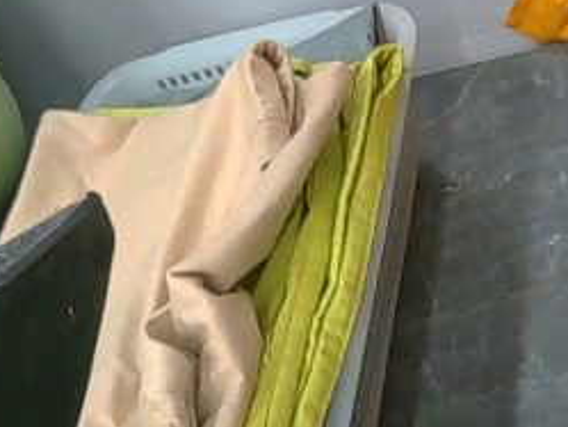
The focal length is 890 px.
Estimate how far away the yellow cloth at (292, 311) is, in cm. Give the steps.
True size ≈ 4.9 cm
Endpoints: (253, 299), (353, 332)
Size in pixels = √((353 − 253)² + (332 − 299)²) = 105 px
Distance = focal length × true size ÷ size in pixels = 890 × 4.9 ÷ 105 = 41.5 cm
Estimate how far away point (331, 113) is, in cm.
44.8
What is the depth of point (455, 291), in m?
0.529
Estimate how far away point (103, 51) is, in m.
0.734
